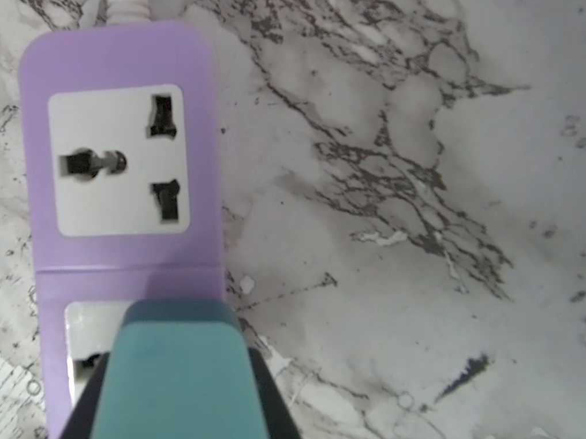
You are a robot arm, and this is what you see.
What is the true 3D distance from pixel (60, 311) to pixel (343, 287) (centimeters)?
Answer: 7.5 cm
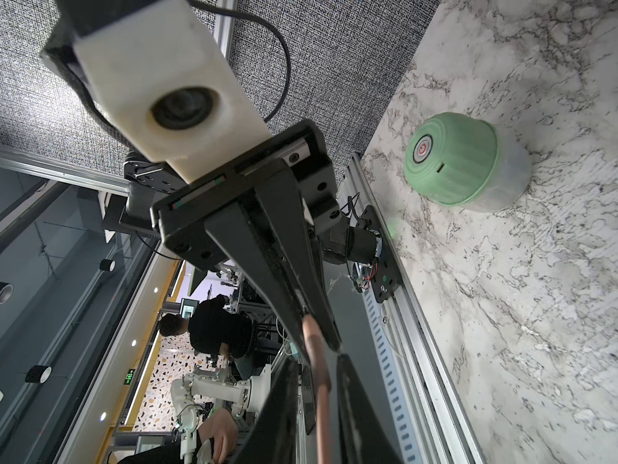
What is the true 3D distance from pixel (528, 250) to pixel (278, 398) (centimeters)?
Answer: 30.5 cm
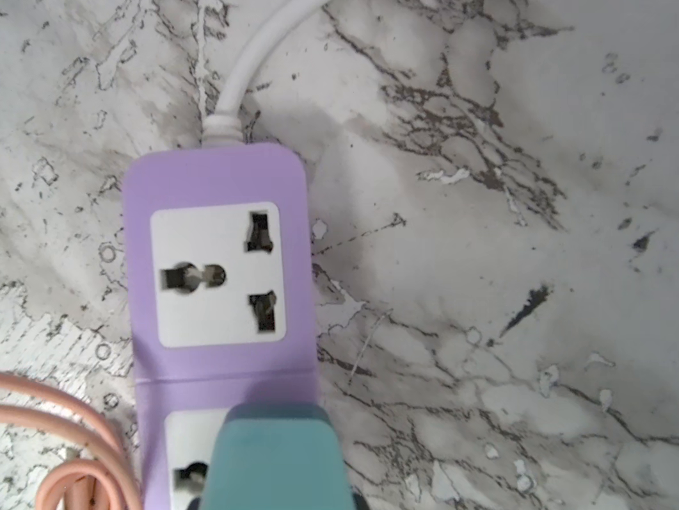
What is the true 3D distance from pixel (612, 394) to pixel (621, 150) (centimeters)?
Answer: 6.6 cm
